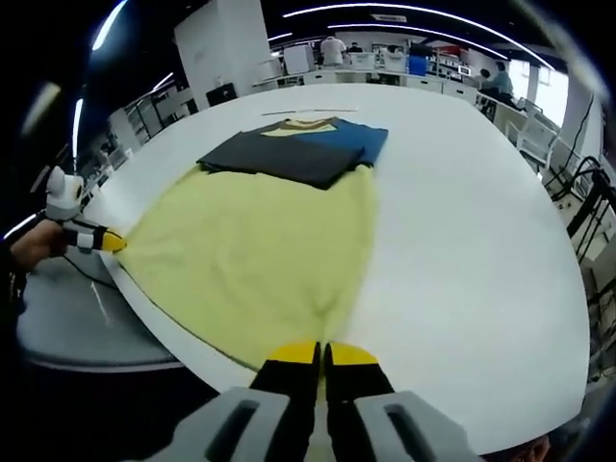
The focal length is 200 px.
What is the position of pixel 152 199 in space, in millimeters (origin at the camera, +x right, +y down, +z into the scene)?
(-336, -94, 307)

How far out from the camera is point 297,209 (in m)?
0.20

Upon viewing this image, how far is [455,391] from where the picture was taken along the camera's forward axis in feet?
0.29

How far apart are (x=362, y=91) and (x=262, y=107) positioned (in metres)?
0.37

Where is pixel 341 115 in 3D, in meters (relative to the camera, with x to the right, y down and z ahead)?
(0.056, -0.302, 0.397)

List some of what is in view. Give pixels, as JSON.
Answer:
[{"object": "grey mesh chair", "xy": [76, 327]}]

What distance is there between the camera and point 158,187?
13.20 inches

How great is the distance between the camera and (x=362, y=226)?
180 mm

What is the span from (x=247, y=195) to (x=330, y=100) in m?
0.49

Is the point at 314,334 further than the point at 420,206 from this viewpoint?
No

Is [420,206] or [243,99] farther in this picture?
[243,99]

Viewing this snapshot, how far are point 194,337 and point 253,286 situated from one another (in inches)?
2.95

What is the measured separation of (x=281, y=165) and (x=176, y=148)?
0.54m

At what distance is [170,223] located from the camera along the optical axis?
0.24 meters

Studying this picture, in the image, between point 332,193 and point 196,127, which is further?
point 196,127

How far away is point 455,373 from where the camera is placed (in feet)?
0.32

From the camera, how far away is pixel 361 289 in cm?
14.8

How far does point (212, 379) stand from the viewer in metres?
0.12
